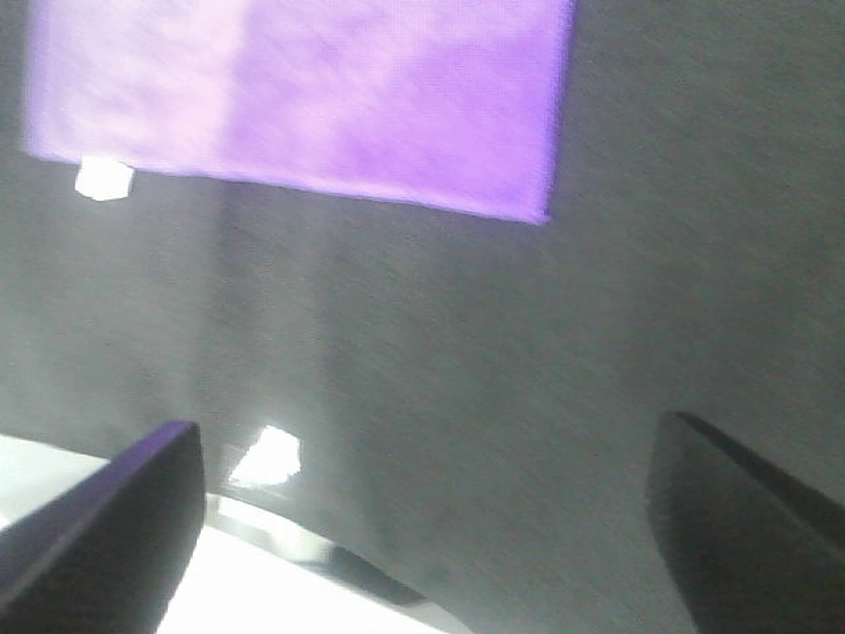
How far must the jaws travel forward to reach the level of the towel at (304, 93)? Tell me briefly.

Roughly 26.2 cm.

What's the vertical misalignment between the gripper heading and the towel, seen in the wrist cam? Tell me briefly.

A correction of 4.7 cm up.

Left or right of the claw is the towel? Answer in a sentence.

I'd say left.

